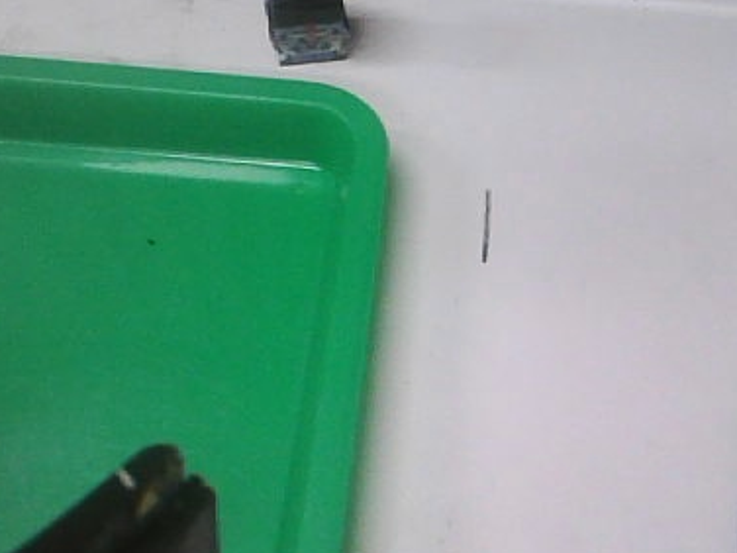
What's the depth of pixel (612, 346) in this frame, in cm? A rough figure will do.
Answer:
About 38 cm
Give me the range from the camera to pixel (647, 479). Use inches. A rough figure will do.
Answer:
About 14 in
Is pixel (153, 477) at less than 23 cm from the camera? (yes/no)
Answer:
Yes
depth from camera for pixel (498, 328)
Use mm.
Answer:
About 386 mm
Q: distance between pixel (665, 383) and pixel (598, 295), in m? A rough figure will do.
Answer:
About 0.05 m
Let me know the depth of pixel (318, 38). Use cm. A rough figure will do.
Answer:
About 45 cm
